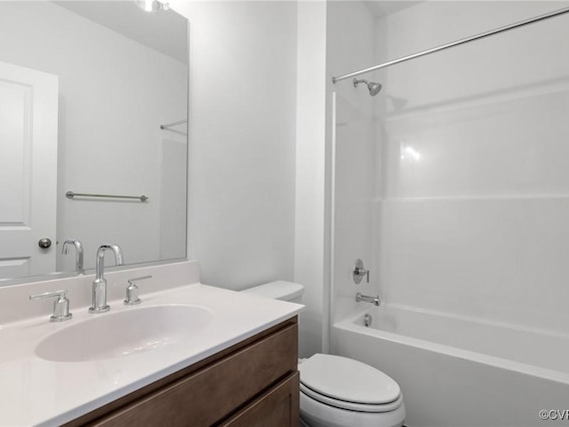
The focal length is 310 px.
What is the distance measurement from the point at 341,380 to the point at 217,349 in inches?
29.6

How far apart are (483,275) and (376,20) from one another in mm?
2041

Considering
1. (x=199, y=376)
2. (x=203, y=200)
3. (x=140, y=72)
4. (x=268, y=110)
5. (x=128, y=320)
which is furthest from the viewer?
(x=268, y=110)

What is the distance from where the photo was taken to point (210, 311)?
92 cm

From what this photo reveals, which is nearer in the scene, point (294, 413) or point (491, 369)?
point (294, 413)

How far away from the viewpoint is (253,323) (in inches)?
32.0

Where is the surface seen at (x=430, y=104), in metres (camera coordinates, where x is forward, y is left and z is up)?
(2.22, -1.05, 0.79)

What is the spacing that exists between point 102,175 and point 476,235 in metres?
2.14

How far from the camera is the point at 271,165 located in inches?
66.5

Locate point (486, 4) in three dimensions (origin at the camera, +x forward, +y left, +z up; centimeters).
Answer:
(205, -134, 139)

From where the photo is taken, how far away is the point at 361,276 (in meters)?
2.05

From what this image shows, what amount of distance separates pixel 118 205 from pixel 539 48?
98.9 inches

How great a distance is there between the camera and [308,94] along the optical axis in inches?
72.0

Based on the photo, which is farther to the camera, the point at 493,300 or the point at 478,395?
the point at 493,300

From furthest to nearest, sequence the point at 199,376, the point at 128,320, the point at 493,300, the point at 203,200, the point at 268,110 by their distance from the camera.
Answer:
1. the point at 493,300
2. the point at 268,110
3. the point at 203,200
4. the point at 128,320
5. the point at 199,376

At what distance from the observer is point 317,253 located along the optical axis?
176 cm

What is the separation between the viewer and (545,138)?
73.6 inches

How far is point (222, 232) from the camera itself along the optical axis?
1404 millimetres

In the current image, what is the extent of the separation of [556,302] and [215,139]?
211 centimetres

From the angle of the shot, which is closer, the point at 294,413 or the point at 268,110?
the point at 294,413

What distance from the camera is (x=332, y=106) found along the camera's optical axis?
5.89ft

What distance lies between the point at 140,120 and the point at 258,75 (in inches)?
28.8

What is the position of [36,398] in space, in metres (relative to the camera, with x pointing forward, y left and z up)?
(0.46, 0.38, -0.28)
